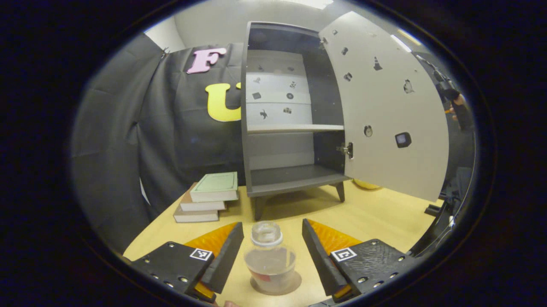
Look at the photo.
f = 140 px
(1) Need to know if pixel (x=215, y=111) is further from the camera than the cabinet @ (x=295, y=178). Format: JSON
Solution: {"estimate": true}
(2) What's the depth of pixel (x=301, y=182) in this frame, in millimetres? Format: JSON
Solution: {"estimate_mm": 467}
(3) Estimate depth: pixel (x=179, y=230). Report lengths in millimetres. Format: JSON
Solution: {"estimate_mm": 314}
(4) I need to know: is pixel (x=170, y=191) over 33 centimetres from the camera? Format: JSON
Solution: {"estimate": true}
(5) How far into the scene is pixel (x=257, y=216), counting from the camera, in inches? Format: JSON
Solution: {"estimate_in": 17.5}
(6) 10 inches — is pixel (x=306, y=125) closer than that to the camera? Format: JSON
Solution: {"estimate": false}
